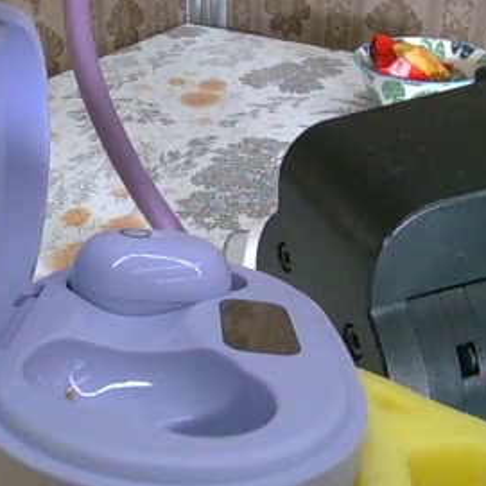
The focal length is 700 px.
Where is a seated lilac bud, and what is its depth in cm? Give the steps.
Pixel: (144, 269)
Opposite edges: (70, 272), (232, 272)
Span in pixels = 232 - 70 = 162 px
Physical span ≈ 2.0 cm
Distance = focal length * physical span / span in pixels = 700 * 2.0 / 162 = 8.6 cm
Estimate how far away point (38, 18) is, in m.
0.750
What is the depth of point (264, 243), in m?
0.154
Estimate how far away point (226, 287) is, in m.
0.089
